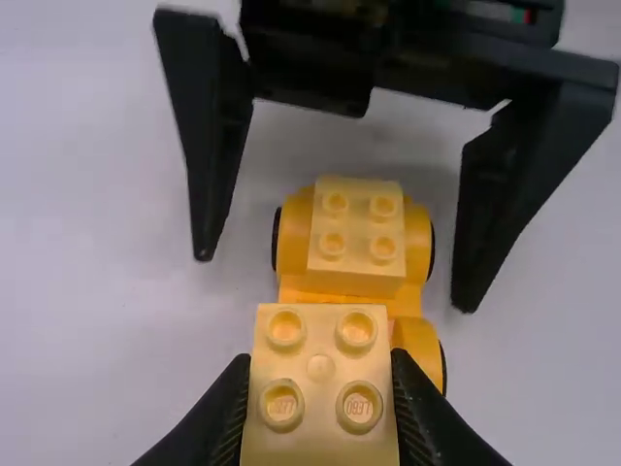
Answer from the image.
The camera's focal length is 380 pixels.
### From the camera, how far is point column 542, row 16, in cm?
10.8 cm.

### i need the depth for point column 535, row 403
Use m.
0.139 m.

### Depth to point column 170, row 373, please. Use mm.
140 mm.

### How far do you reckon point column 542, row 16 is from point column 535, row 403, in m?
0.130 m.

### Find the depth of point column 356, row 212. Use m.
0.128 m.

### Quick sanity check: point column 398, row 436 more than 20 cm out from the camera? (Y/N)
N.

